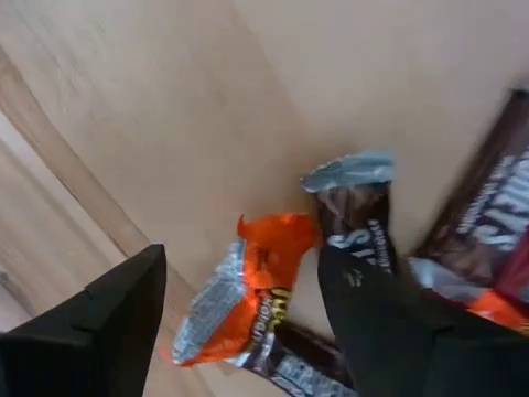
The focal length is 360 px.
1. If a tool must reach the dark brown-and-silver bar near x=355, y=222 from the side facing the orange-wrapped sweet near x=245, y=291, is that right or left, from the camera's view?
Left
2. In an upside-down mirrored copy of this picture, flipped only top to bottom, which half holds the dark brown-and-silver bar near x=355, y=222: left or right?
Right
